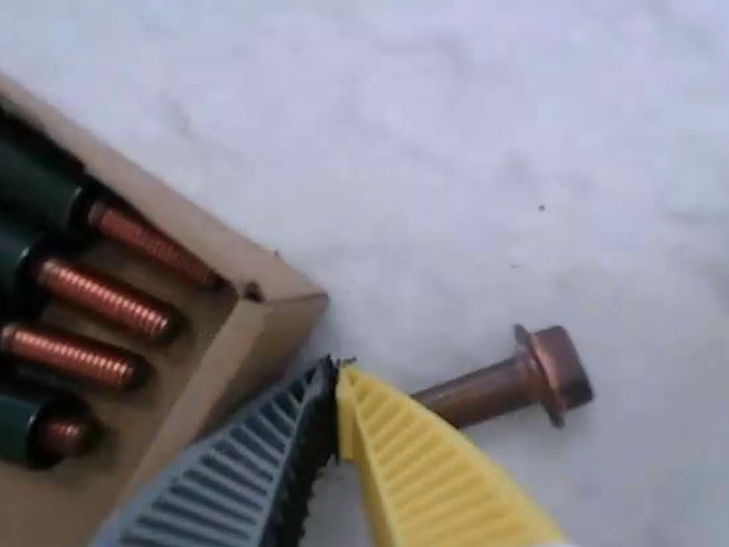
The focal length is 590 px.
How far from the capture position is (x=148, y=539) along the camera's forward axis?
0.271 feet

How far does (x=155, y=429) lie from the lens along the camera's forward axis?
140 millimetres

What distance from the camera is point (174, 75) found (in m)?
0.135

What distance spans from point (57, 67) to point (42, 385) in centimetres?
7.3

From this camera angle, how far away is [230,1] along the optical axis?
13.3 centimetres

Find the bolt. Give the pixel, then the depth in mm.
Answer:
(515,381), 123 mm

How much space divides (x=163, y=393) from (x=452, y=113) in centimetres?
9.1

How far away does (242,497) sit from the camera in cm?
9.2

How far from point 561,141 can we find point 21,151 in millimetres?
113

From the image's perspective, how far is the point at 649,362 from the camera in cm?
12.4

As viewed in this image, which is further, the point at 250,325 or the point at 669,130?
the point at 669,130

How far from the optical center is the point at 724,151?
0.395ft

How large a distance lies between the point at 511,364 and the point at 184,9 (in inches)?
4.19

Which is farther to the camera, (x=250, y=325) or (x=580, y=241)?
(x=580, y=241)

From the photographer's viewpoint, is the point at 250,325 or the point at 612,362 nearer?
the point at 250,325

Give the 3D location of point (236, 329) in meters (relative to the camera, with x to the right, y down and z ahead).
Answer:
(-0.021, 0.009, 0.100)

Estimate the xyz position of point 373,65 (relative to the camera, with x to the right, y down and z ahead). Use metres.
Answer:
(0.002, -0.045, 0.127)

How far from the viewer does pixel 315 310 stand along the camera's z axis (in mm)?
125
